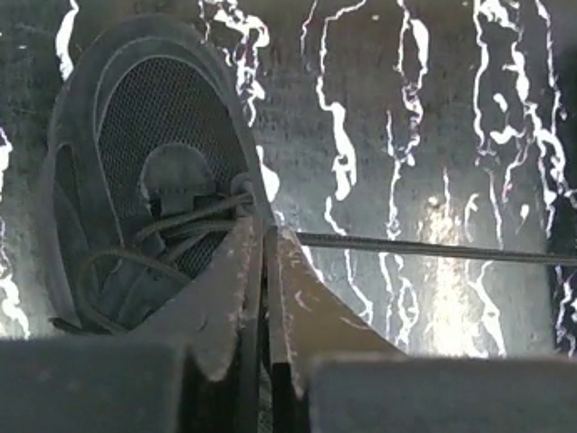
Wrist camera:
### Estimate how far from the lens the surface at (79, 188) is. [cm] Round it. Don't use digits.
Twenty-six centimetres.

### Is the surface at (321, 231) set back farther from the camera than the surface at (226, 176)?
Yes.

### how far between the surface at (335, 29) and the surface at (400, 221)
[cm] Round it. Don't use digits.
Eleven centimetres.

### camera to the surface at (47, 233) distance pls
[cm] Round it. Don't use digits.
Twenty-eight centimetres.

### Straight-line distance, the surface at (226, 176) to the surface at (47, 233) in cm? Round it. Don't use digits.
Eight centimetres.

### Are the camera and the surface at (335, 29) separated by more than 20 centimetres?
Yes.

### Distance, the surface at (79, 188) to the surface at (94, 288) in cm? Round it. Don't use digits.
Four centimetres.

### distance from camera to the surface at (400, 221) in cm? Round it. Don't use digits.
Thirty-seven centimetres.

